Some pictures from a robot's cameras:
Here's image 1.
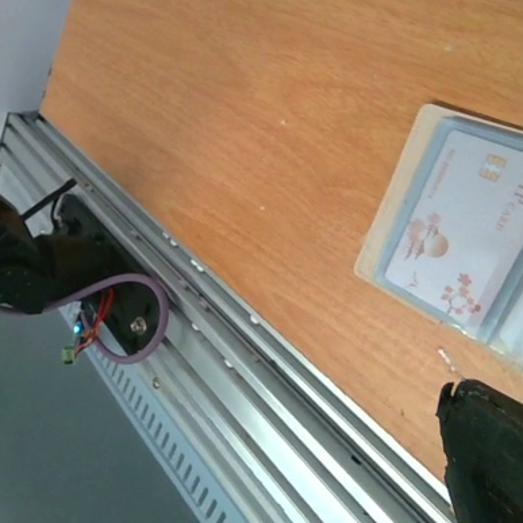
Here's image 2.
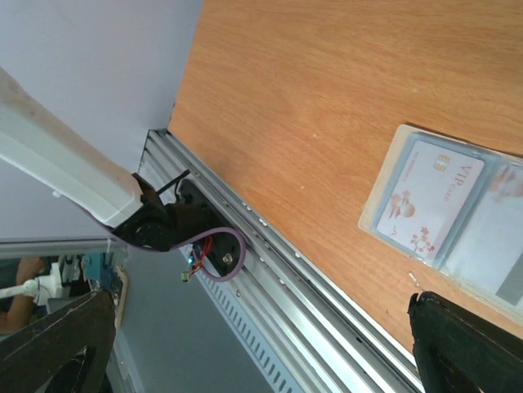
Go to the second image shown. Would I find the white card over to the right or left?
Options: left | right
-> right
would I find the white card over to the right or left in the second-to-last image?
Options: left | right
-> right
